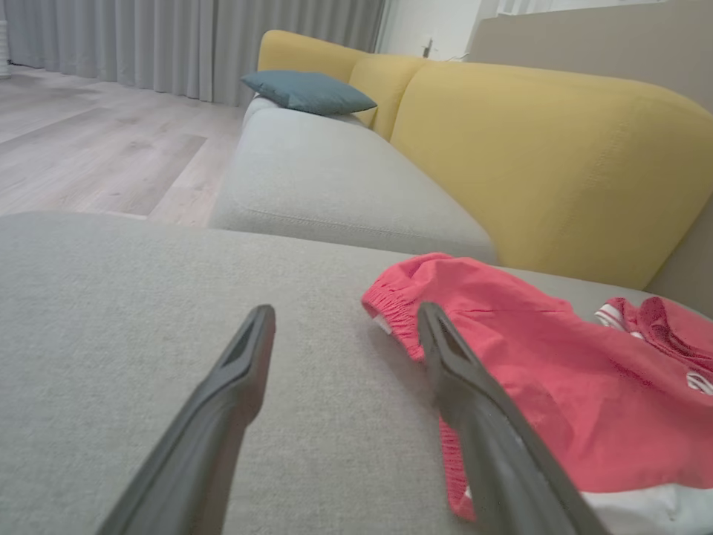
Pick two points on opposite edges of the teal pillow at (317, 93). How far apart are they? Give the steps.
Physical size ≈ 66.3 cm
Opposite edges: (241, 79), (375, 104)
Size in the image = √((375 − 241)² + (104 − 79)²) = 136 px
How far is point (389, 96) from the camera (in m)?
1.681
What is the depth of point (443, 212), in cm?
77.5
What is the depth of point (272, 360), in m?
0.262
